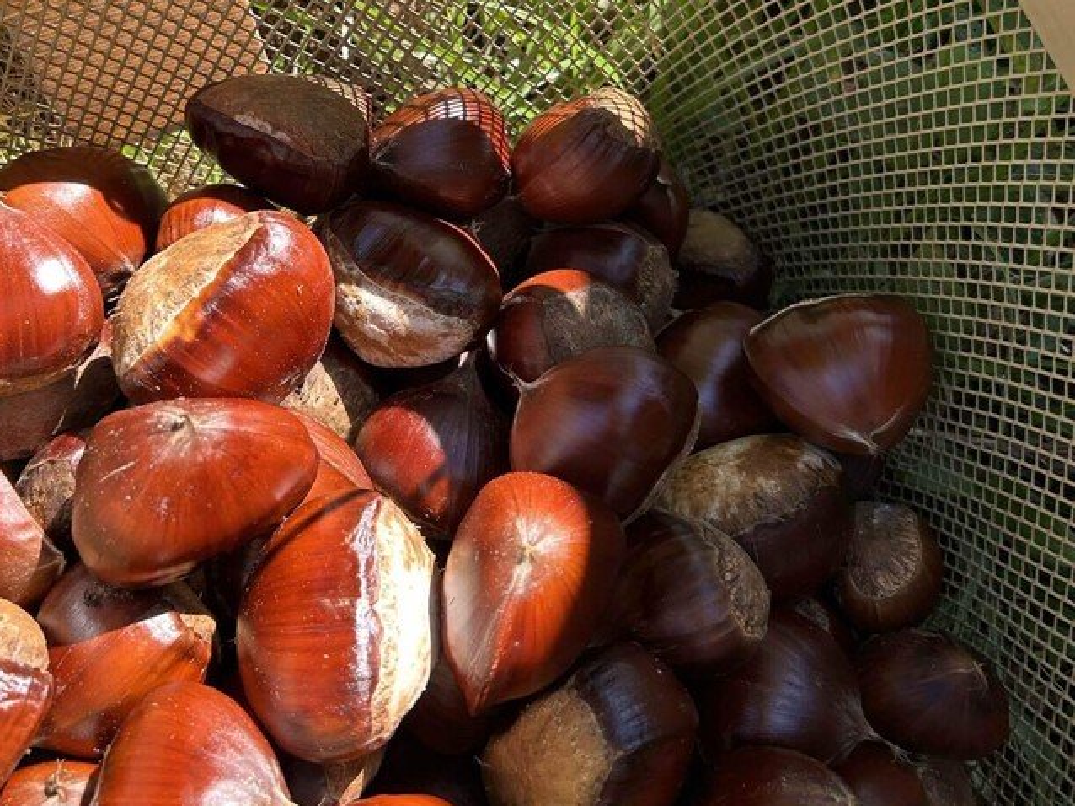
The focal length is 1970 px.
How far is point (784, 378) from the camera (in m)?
0.29
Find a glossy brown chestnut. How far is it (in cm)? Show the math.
Position in the image: (336, 626)
Endpoints: (312, 757), (363, 491)
Size in pixels = sqrt((363 - 312)**2 + (757 - 491)**2) = 271 px
True size ~ 3.5 cm
Depth = focal length * true size / size in pixels = 1970 * 3.5 / 271 = 25.4 cm
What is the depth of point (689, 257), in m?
0.33
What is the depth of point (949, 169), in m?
0.30
